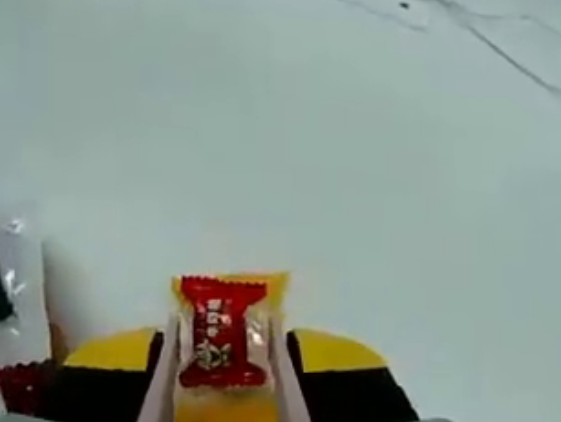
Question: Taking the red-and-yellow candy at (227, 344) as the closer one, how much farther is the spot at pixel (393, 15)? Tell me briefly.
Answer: Looks like 18.0 cm.

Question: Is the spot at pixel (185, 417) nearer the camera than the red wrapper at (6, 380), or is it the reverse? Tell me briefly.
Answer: The red wrapper at (6, 380) sits closer.

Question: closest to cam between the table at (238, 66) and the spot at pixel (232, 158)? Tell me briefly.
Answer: I'd say the spot at pixel (232, 158).

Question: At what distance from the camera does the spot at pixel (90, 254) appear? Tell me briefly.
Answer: About 17.4 cm.

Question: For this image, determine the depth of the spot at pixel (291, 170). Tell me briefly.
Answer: Looks like 21.2 cm.

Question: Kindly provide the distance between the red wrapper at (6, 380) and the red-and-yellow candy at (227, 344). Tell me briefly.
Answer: Close to 8.6 cm.

